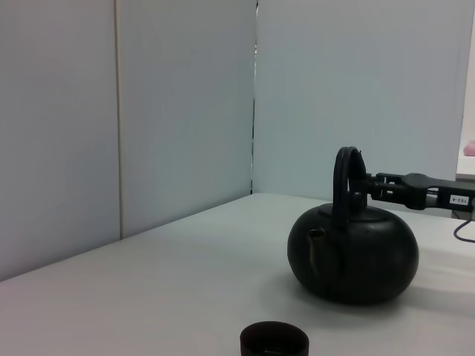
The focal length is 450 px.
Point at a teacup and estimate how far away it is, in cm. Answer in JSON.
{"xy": [274, 343], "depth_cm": 34.2}
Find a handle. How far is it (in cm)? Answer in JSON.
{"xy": [346, 178], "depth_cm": 44.0}
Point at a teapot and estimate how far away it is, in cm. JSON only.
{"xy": [353, 254], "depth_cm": 42.3}
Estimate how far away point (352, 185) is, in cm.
49.3
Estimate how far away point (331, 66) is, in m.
0.89
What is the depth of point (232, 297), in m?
0.47
